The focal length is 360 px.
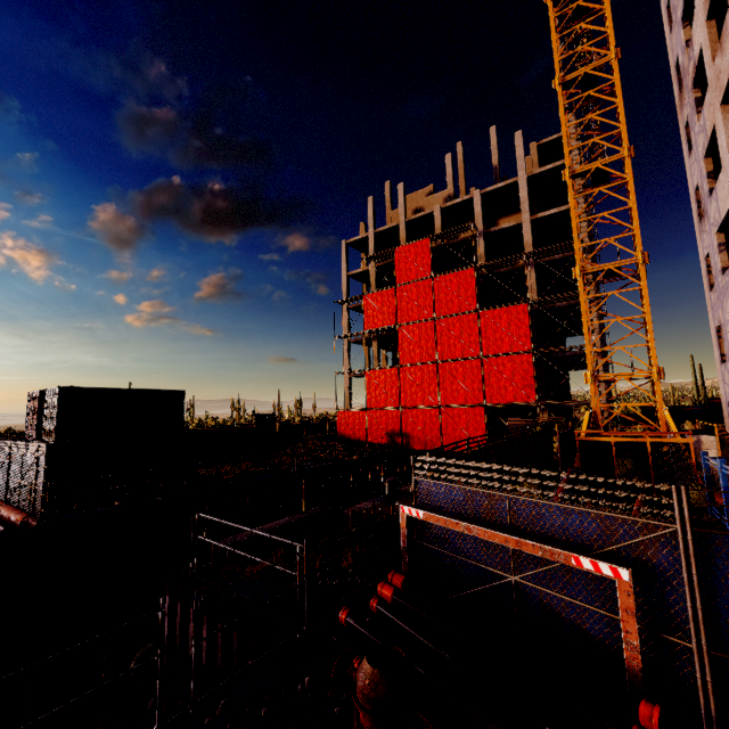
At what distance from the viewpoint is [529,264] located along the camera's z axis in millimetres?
30375

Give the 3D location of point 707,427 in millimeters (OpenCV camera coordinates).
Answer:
(19580, 3604, 20781)

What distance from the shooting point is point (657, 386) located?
15.1 metres

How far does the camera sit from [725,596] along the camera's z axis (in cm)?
351

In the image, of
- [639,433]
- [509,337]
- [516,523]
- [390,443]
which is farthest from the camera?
[390,443]

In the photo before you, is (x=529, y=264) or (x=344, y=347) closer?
(x=529, y=264)

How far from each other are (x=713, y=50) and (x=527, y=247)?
1597 centimetres

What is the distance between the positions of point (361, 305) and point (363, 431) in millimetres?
14232

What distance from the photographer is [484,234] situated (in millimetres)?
33750

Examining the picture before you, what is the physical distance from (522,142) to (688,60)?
1394 centimetres

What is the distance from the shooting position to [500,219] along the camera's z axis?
121 feet

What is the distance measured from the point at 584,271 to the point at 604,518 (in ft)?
52.4

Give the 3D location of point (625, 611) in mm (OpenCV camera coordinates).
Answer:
(2734, 2579, 3812)

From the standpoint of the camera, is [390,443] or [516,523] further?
[390,443]

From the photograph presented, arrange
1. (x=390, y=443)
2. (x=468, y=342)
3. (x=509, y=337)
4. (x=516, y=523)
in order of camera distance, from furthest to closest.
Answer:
(x=390, y=443)
(x=468, y=342)
(x=509, y=337)
(x=516, y=523)

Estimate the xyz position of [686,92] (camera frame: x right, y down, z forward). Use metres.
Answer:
(17.79, -15.02, 20.16)

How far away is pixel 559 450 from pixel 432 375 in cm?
1732

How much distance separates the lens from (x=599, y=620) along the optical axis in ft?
14.2

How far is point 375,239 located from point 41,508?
36.3 meters

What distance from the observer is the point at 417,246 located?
35062 millimetres

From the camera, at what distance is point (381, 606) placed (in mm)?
6082

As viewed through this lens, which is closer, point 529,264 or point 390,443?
point 529,264

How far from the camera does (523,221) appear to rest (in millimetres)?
31422
